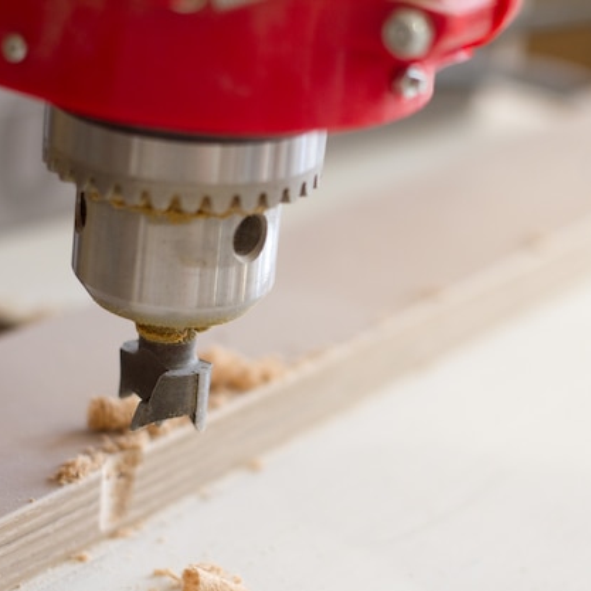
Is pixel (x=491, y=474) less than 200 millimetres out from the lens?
no
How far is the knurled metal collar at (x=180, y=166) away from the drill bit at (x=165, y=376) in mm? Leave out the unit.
51
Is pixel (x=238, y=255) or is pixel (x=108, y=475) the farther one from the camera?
pixel (x=108, y=475)
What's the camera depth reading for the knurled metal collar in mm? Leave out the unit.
338
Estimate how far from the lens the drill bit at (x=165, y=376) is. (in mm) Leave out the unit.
368
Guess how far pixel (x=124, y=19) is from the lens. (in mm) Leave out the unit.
323
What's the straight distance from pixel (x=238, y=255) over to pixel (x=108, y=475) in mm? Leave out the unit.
89
